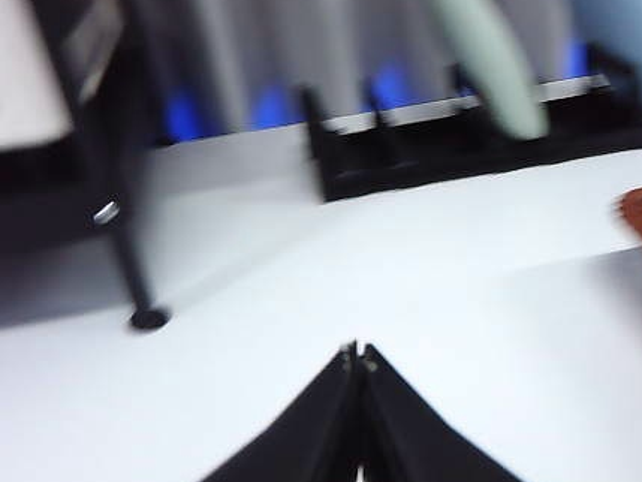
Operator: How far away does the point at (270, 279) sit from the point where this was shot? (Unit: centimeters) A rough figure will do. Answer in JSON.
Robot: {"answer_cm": 50}
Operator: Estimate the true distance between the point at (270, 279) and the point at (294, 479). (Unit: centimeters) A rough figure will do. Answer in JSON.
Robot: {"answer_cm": 42}
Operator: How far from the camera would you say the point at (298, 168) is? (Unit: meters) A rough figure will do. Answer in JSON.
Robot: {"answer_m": 0.68}
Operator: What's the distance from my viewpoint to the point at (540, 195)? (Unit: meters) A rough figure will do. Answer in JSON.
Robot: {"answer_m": 0.56}
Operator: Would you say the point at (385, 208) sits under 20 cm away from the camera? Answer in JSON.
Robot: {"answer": false}
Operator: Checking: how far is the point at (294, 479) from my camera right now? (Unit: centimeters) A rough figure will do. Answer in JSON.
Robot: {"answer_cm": 8}
